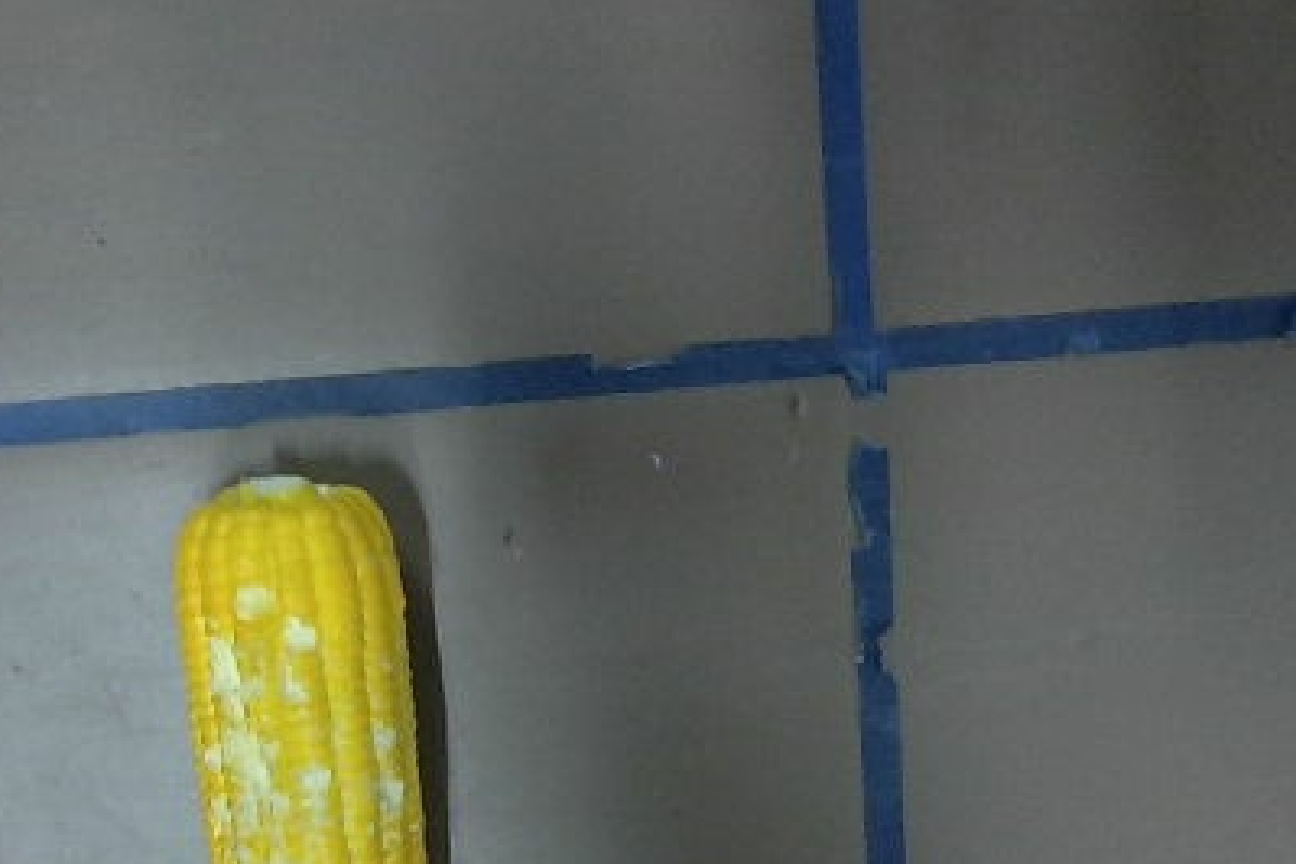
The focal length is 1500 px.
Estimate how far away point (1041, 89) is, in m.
0.323
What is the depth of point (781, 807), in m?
0.353
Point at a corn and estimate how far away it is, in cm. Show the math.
Position in the image: (287, 570)
Opposite edges: (213, 863), (423, 845)
Apparent span = sqrt((423 - 213)**2 + (863 - 845)**2) = 211 px
Actual span ~ 4.6 cm
Distance from the camera = focal length * actual span / apparent span = 1500 * 4.6 / 211 = 32.7 cm
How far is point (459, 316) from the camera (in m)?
0.331
